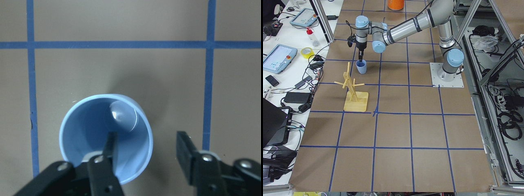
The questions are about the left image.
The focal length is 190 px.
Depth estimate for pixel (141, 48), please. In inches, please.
9.7 in.
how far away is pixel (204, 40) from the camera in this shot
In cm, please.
24.1 cm.
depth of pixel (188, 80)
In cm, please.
24.7 cm.
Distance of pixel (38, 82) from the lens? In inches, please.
10.2 in.
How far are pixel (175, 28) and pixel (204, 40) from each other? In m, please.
0.040 m.
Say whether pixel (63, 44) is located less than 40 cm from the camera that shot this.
Yep.
